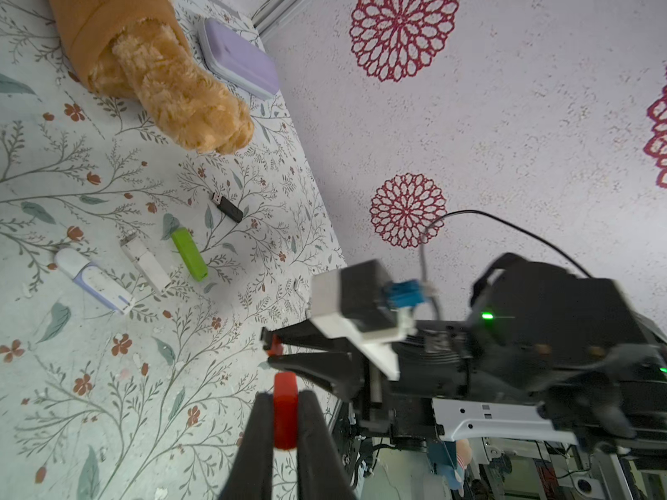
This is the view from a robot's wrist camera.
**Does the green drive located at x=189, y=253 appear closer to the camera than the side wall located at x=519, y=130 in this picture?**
Yes

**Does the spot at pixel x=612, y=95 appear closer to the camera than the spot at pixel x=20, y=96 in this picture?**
No

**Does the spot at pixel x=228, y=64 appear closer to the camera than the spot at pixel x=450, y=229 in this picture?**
Yes

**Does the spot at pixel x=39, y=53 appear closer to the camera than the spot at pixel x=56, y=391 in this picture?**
No

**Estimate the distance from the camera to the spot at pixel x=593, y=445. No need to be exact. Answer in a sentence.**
Its depth is about 226 mm.

